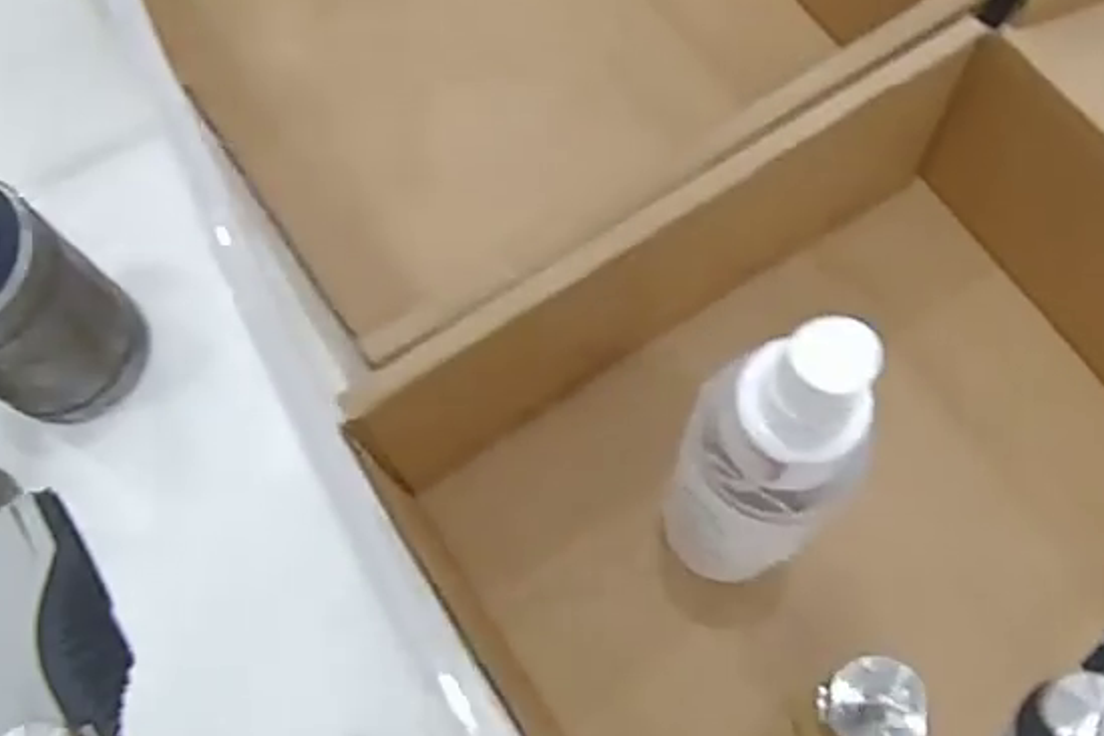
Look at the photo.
| the white cap at column 827, row 371 width estimate | 17 millimetres |
| deeper of the metal cylinder at column 33, row 296 and the white cap at column 827, row 371 | the metal cylinder |
| the white cap at column 827, row 371 / the metal cylinder at column 33, row 296 distance | 215 millimetres |
